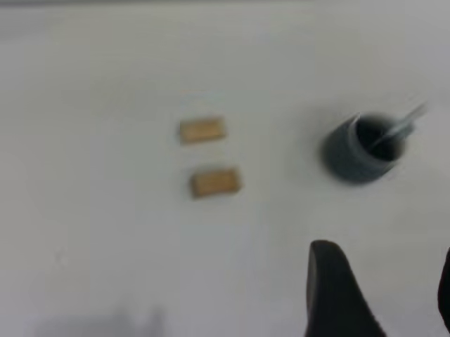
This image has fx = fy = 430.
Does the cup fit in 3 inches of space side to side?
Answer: No.
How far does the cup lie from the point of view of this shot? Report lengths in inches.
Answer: 23.2 inches.
